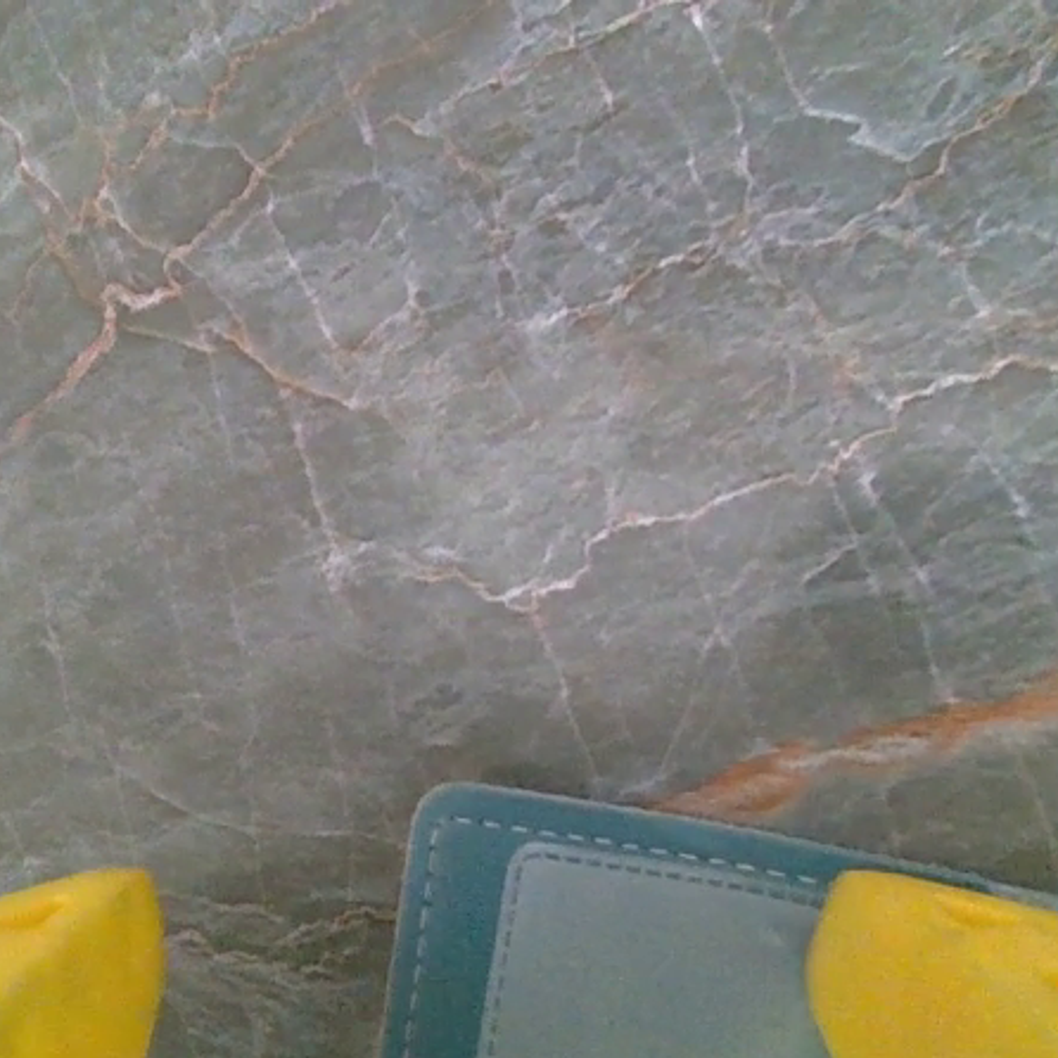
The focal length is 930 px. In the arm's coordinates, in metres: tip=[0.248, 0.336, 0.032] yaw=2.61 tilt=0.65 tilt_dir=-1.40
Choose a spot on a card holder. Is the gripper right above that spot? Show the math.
Card holder: pixel (641, 997)
Spot straight below the gripper: (538, 882)
Error right in the image ≈ 0.011 m
Error up in the image ≈ -0.012 m
Image right, in the arm's axes = (cos(yaw), sin(yaw)) = (cos(2.61), sin(2.61)) = (-0.862, 0.507)
Image up, in the arm's axes = (-sin(yaw), cos(yaw)) = (-0.507, -0.862)
Move = error right × image right + error up × image up = 0.011 × (-0.862, 0.507) + (-0.012) × (-0.507, -0.862) = (-0.003, 0.016) m
Target = tip + move = (0.248, 0.336) + (-0.003, 0.016) = (0.245, 0.352) m
Length of the move = √((-0.003)² + 0.016²) = 0.016 m
Lined up (within 0.02 m)? 0.016 < 0.02, so yes
